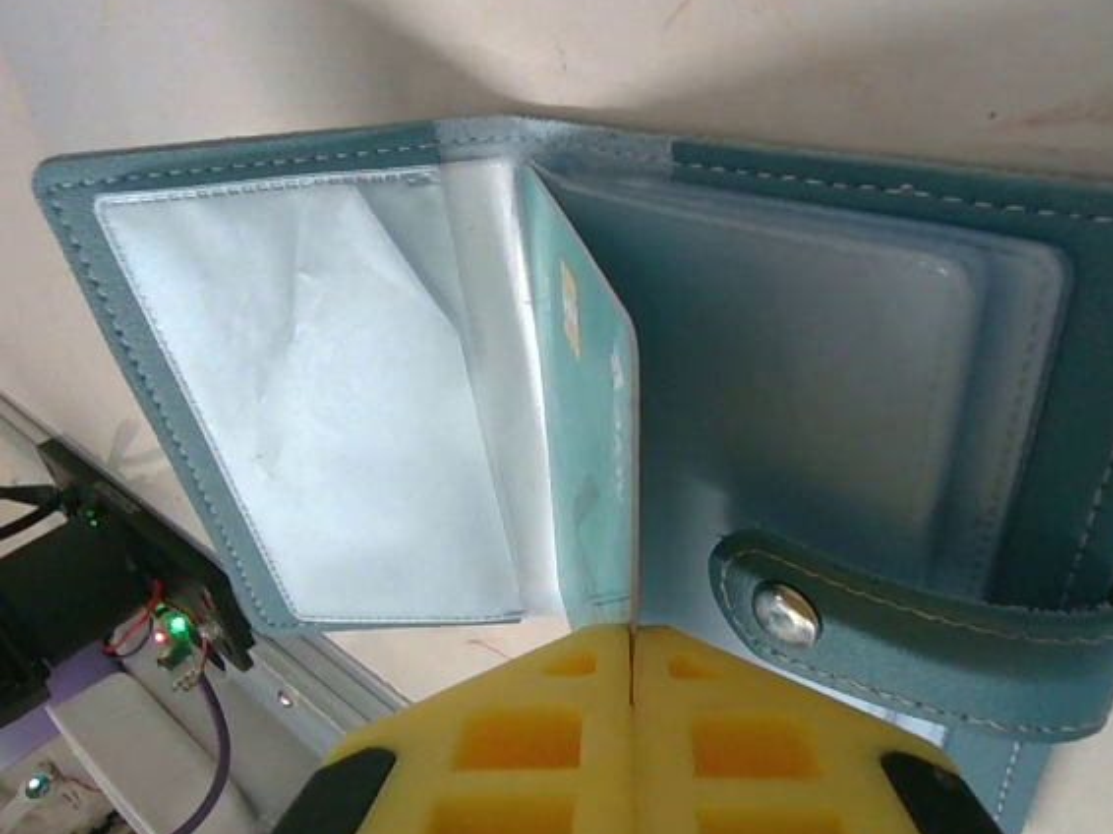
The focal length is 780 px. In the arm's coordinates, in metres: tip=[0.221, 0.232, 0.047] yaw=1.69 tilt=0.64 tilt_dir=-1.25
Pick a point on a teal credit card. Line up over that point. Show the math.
Teal credit card: at (586, 347)
Spot straight below the gripper: (732, 553)
Error right in the picture ~ -0.017 m
Error up in the picture ~ 0.032 m
Picture right, in the arm's axes = (cos(yaw), sin(yaw)) = (cos(1.69), sin(1.69)) = (-0.119, 0.993)
Picture up, in the arm's axes = (-sin(yaw), cos(yaw)) = (-0.993, -0.119)
Move = error right * picture right + error up * picture up = -0.017 * (-0.119, 0.993) + 0.032 * (-0.993, -0.119) = (-0.030, -0.021) m
Target = tip + move = (0.221, 0.232) + (-0.030, -0.021) = (0.191, 0.211) m
Length of the move = sqrt((-0.030)**2 + (-0.021)**2) = 0.037 m
Lined up to begin with (within 0.02 m)? 0.037 >= 0.02, so no
